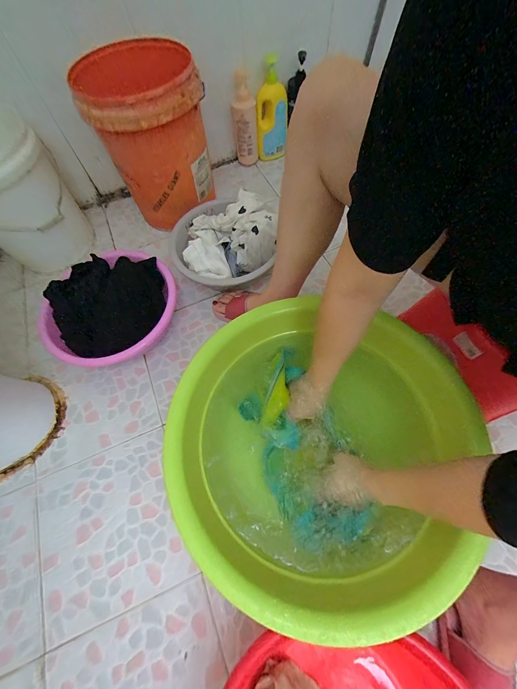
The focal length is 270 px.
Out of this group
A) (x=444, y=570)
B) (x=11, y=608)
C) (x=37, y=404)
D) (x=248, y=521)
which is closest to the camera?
(x=444, y=570)

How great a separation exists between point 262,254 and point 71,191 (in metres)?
0.716

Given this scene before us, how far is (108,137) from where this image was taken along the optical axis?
65.2cm

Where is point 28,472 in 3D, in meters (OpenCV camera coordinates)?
(-0.509, 0.284, 0.595)

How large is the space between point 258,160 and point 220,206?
371 millimetres

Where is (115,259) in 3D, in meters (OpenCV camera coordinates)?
(-0.371, -0.221, 0.698)

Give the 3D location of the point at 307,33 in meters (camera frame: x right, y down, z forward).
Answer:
(0.151, -0.967, 0.835)

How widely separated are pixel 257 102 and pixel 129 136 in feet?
1.673

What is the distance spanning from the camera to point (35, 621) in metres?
0.486

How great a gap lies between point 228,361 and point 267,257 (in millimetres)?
354

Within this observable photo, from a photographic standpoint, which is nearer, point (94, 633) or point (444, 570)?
point (444, 570)

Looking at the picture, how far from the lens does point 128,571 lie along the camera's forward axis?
513mm

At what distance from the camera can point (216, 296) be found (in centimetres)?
77.6

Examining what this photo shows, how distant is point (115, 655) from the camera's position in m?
0.462

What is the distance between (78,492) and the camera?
572 mm

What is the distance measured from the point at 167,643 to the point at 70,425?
0.468 m

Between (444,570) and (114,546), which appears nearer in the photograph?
(444,570)

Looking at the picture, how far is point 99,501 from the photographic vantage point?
0.565 m

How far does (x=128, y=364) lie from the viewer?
691mm

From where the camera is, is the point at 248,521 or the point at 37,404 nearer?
the point at 248,521

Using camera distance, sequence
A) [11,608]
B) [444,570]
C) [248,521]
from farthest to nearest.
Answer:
[11,608]
[248,521]
[444,570]

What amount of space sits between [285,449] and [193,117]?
0.820 meters

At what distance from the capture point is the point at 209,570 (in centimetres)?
36.1
